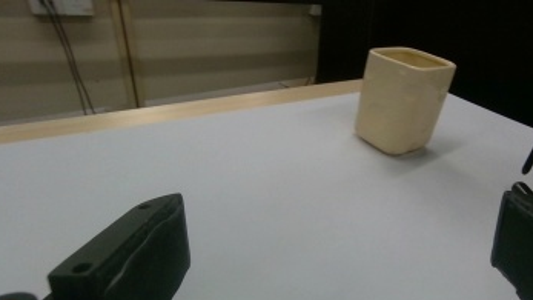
Measured across, the cup @ 407,74 comes to 0.096 m.
